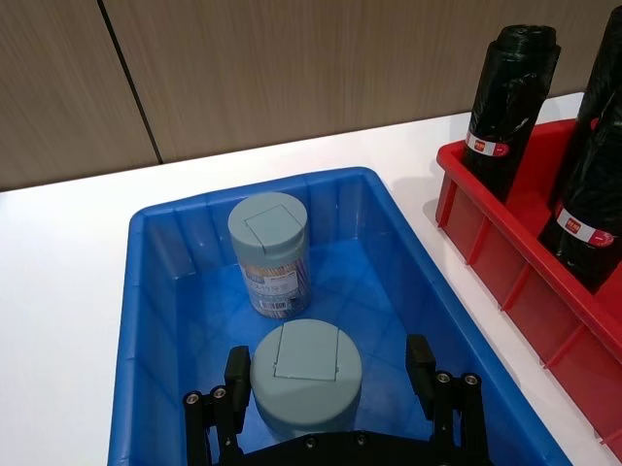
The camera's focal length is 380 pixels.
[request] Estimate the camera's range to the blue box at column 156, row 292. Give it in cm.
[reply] 23.5cm.
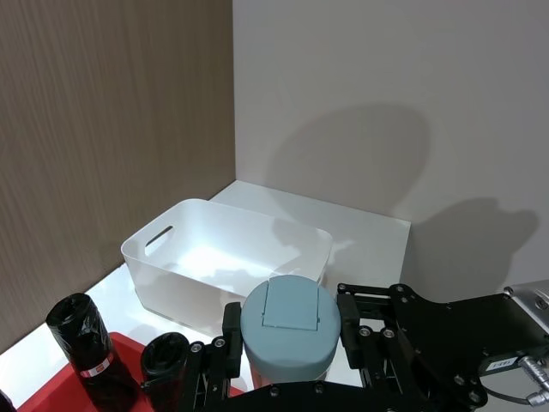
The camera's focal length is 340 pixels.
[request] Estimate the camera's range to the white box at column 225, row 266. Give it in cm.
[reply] 63.6cm.
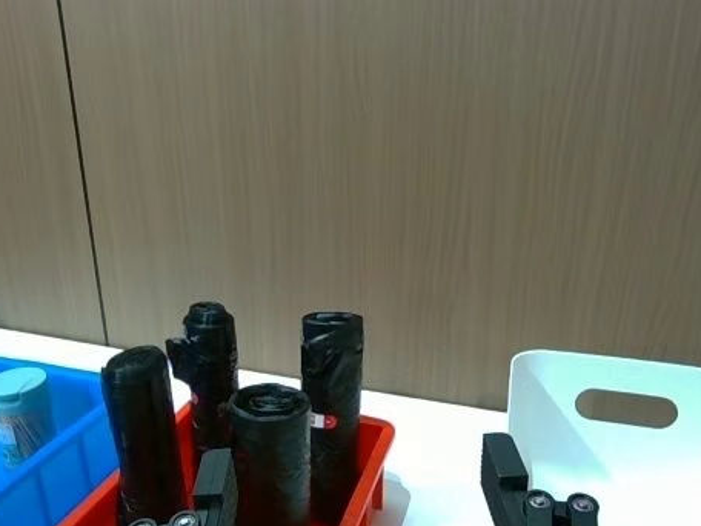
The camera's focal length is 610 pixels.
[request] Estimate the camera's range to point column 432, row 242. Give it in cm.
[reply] 59.2cm.
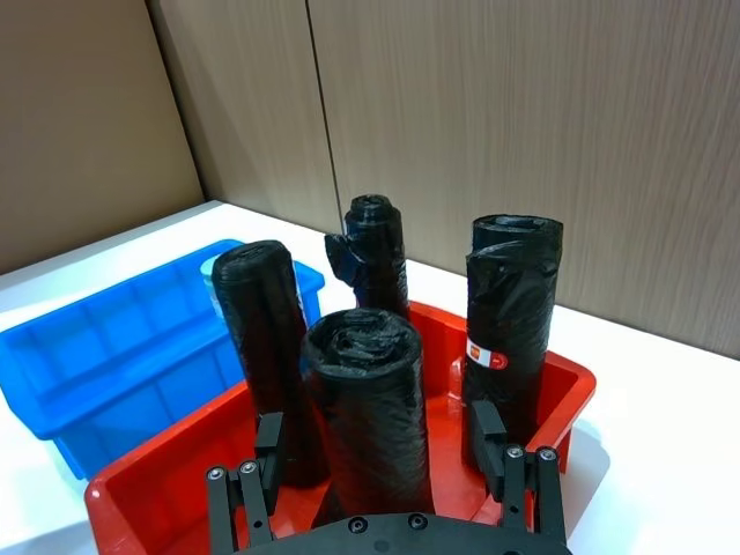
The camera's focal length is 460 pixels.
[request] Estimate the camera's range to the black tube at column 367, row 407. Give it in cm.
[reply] 15.7cm.
